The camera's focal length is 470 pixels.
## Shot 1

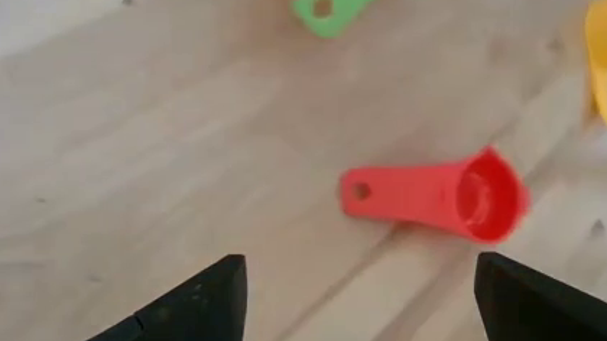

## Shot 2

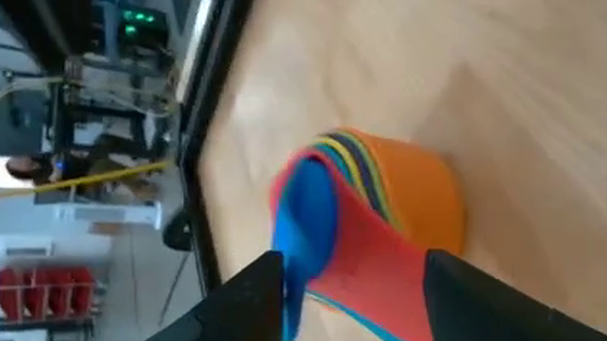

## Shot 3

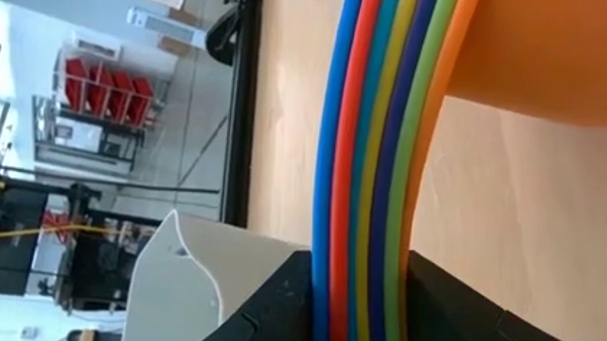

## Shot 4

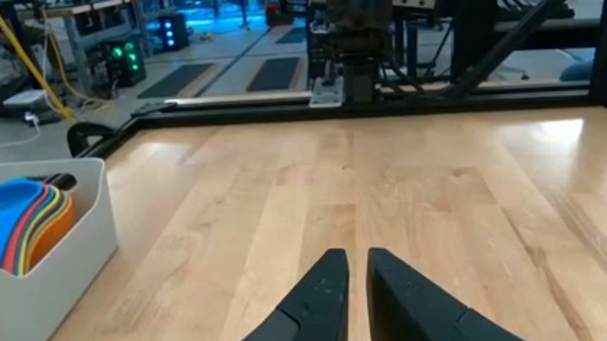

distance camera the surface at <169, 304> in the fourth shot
35.5 cm
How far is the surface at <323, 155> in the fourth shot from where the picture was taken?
60.4 cm
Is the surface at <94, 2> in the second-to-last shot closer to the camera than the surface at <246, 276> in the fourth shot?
no
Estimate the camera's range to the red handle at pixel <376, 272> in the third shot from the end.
15.5 cm
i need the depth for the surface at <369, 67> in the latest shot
72.3 cm
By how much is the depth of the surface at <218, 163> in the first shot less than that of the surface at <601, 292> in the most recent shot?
7.4 cm
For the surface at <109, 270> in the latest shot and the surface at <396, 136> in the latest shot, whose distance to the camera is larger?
the surface at <396, 136> in the latest shot
